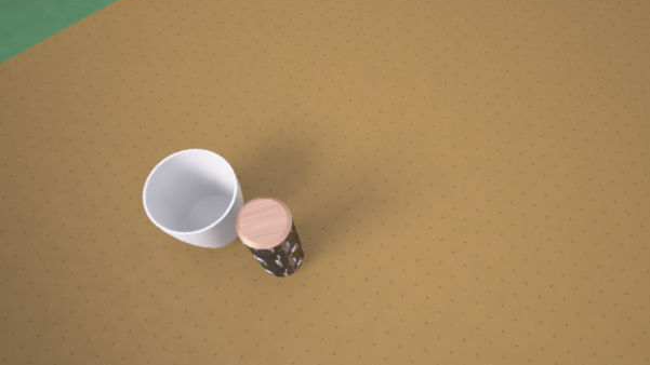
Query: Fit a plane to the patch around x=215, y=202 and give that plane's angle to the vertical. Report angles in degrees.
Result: 90°
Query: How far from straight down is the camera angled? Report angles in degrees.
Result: 25°
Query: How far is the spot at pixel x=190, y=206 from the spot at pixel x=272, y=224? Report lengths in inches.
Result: 7.4 inches
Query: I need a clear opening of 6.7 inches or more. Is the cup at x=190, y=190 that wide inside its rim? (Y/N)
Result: N
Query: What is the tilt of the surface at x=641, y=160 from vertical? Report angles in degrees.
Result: 90°
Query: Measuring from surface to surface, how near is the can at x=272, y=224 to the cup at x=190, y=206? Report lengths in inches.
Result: 0.9 inches
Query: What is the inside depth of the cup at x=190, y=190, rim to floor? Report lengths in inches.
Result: 3.7 inches
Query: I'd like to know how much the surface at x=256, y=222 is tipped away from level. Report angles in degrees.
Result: 0°
